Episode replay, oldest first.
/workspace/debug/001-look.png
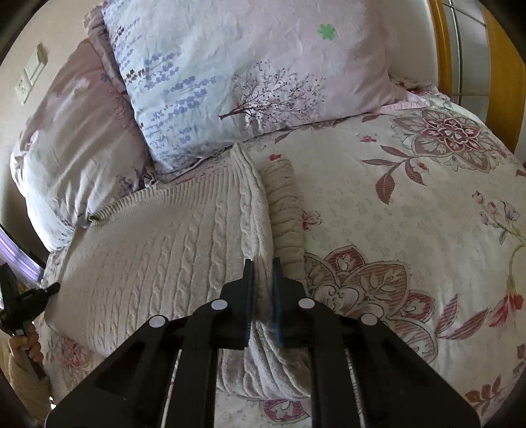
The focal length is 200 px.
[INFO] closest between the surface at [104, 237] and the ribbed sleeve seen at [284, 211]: The ribbed sleeve seen at [284, 211].
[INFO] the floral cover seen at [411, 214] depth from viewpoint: 13.6cm.
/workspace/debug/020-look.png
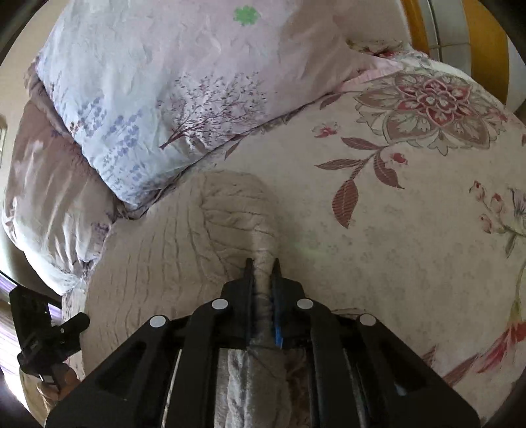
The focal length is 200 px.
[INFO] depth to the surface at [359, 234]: 12.0cm.
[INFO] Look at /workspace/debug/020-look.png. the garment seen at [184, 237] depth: 15.4cm.
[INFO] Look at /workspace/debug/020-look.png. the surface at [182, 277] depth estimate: 13.2cm.
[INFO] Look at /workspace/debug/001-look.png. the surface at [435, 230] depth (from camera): 11.8cm.
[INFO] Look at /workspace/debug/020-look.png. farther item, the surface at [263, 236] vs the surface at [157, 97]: The surface at [157, 97].
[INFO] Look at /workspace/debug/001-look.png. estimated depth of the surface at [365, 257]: 13.1cm.
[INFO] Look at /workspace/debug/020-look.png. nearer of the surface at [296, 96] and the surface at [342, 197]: The surface at [342, 197].
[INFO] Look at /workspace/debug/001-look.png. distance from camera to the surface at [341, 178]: 18.7cm.
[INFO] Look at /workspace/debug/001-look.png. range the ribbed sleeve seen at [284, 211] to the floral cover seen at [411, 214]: 10.9cm.
